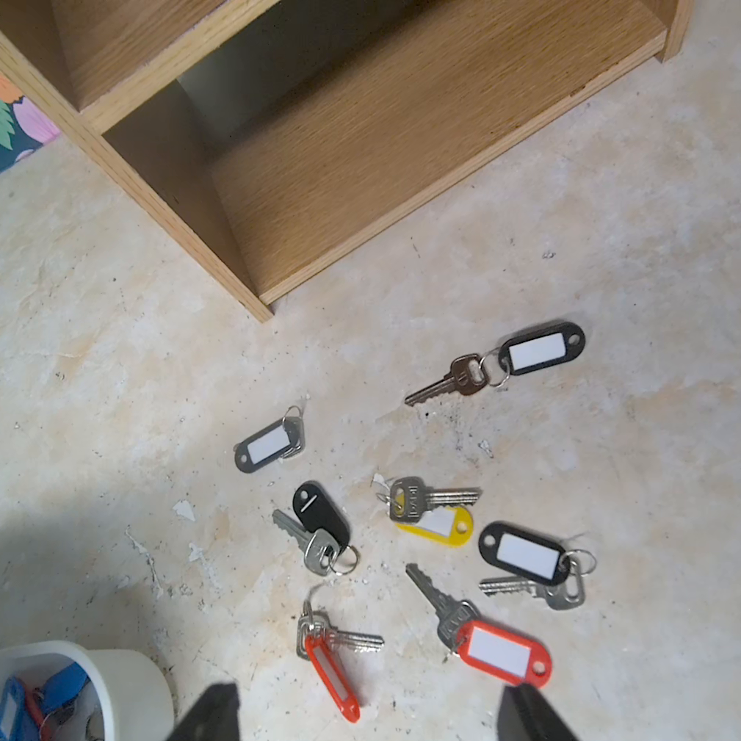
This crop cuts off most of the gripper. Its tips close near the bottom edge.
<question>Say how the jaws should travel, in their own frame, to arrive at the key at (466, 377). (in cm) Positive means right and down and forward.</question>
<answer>6.7, 2.1, 22.3</answer>
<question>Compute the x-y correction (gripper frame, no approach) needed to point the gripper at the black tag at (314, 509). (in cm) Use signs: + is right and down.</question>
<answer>-2.6, 9.2</answer>
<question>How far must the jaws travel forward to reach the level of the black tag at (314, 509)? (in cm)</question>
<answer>19.5</answer>
